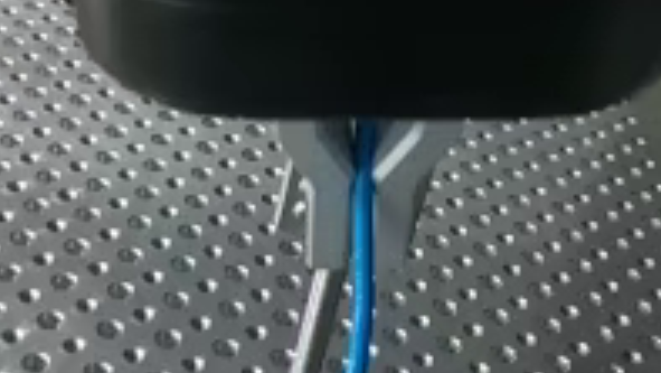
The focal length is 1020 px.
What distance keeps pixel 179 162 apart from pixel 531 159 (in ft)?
0.554

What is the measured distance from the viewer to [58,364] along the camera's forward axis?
12.82 inches

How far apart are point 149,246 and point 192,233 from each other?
2.2cm

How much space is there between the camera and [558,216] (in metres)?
0.451

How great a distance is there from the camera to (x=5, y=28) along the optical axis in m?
0.492

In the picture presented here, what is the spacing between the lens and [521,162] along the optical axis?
48.2 centimetres

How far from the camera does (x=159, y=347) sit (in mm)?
340

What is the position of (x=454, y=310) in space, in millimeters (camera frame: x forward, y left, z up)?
(388, -47, -47)

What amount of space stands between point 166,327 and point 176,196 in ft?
0.249

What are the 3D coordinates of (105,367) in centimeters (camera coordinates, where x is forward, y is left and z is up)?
(33.0, 7.4, -5.9)

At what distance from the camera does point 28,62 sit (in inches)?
18.54

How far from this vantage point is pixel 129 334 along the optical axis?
0.342 metres

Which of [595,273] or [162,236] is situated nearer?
[162,236]

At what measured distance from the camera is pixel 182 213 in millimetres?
401

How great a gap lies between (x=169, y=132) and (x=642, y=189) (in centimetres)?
22.0

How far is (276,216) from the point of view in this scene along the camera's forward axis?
41.0cm

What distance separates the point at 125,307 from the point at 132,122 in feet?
0.386

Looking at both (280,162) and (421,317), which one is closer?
(421,317)

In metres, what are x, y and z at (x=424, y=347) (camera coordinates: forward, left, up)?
(0.366, -0.034, -0.058)

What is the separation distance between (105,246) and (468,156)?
18.3 centimetres
